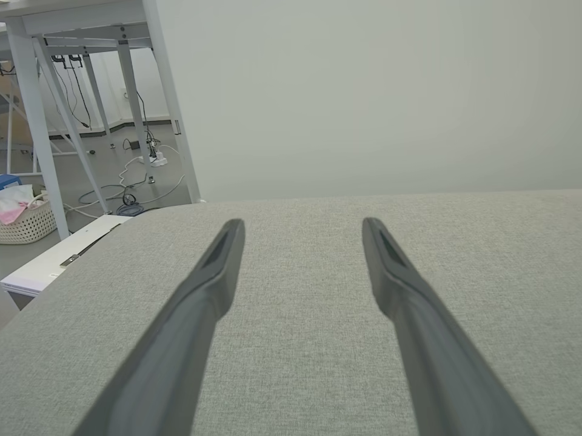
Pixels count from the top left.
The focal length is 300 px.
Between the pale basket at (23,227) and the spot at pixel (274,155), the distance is 1100 mm.
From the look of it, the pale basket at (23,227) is 1124 mm from the camera.
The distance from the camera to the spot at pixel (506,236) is 350 mm.
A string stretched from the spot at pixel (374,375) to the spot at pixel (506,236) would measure 251 mm.
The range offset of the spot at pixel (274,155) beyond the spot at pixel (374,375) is 500 mm.
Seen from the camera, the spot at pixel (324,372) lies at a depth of 231 mm.
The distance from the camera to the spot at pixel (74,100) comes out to 2262 mm.
